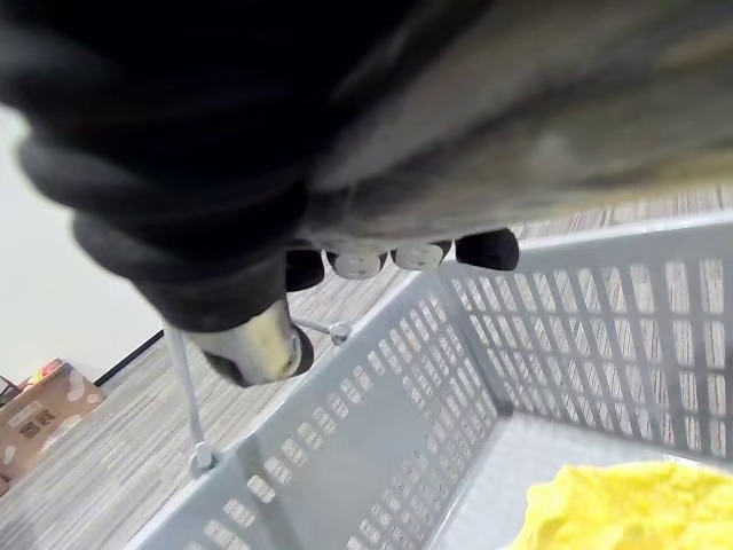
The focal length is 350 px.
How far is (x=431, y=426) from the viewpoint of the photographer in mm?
291

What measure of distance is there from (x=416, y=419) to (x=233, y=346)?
0.233m

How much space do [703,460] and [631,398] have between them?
0.052 metres

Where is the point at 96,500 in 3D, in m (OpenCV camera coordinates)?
(-0.883, 0.720, 1.168)

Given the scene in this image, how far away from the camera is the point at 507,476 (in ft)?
0.942

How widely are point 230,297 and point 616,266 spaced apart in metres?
0.235

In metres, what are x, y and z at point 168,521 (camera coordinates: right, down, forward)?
(-0.104, 0.129, 0.191)

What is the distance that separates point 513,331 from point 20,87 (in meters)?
0.310

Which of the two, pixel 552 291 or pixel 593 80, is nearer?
pixel 593 80

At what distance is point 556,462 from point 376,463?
0.144 m

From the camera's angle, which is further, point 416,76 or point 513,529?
point 513,529

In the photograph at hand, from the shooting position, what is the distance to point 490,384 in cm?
33.3

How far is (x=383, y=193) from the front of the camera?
65 millimetres

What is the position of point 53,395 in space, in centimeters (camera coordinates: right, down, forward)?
(-153.6, 54.7, 174.7)

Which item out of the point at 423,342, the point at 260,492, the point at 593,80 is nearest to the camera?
the point at 593,80

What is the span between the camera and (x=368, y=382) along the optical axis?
0.258 m

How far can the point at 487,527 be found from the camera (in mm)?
266

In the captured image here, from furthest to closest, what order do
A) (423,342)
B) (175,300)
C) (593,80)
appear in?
(423,342) → (175,300) → (593,80)

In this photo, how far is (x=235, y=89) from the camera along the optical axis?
4.5 centimetres

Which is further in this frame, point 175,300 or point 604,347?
point 604,347

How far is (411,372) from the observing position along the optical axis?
0.284 metres

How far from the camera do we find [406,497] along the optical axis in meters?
0.270
